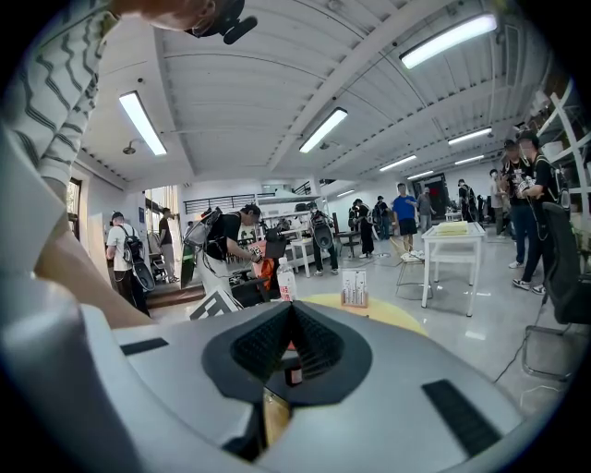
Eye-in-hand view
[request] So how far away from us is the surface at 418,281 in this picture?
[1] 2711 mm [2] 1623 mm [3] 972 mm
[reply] 2
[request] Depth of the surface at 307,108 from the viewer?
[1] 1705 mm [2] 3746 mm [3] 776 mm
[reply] 1
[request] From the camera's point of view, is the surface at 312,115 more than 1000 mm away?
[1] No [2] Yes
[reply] 2
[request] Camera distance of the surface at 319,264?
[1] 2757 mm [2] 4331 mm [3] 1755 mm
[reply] 1
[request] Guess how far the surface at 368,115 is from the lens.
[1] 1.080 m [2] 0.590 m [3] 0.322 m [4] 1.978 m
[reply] 4
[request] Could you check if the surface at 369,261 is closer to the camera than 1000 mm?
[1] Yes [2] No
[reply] 2
